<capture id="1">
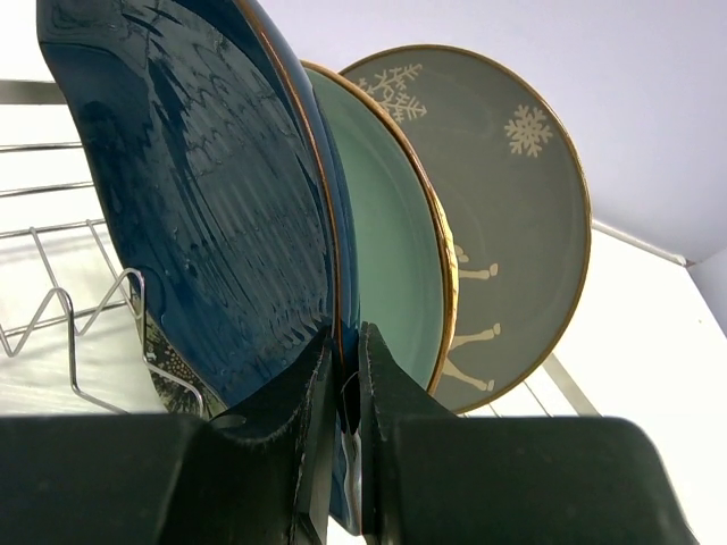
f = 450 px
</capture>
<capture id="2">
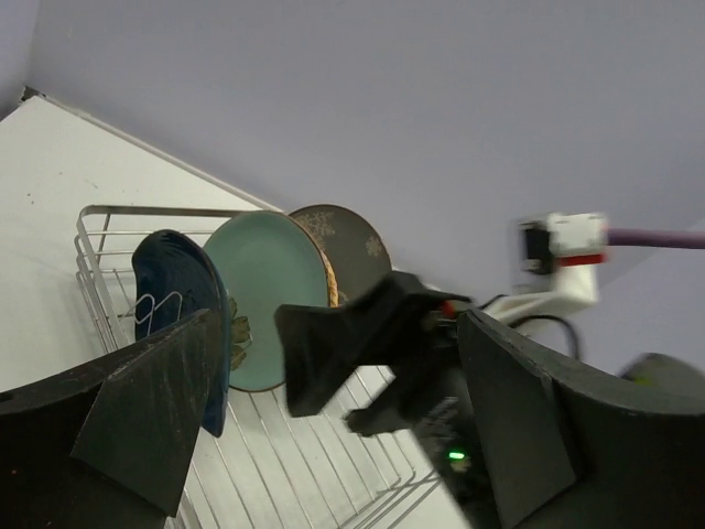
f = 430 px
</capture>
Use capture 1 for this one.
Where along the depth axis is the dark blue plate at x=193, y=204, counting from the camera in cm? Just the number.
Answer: 17.5
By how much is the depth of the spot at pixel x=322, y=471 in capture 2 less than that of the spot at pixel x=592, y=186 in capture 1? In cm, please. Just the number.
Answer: 15.7
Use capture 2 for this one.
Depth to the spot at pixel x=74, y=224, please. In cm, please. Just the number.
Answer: 53.0
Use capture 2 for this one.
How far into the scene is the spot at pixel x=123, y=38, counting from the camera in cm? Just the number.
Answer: 62.1
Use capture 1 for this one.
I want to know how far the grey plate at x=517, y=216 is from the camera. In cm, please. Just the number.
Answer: 23.2
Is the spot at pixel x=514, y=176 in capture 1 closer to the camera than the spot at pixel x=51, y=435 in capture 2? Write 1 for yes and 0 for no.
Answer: 0
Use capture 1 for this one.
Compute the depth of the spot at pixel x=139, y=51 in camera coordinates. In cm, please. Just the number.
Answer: 14.9
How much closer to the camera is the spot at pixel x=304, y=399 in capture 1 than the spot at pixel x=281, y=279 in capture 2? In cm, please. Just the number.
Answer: 39.2
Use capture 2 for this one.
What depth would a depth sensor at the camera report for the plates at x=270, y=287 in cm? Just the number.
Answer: 48.5
